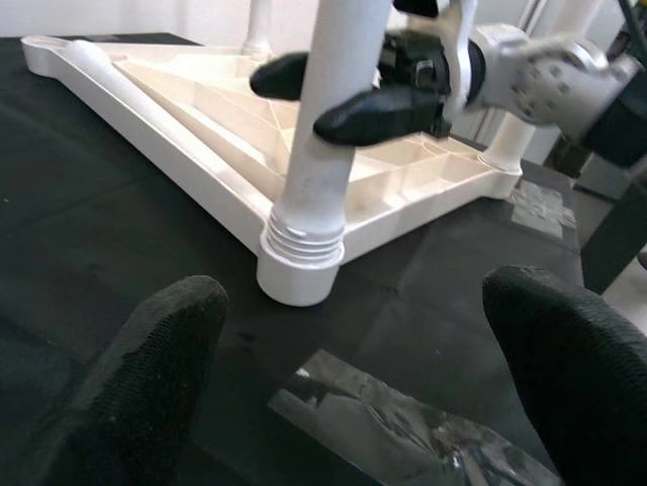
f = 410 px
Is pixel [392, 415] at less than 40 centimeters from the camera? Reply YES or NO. YES.
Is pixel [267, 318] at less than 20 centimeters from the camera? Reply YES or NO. NO.
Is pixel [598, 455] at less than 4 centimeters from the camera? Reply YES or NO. NO.
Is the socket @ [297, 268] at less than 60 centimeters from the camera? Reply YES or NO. YES.
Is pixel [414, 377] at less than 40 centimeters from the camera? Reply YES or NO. YES.
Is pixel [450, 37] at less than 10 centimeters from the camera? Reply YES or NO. NO.
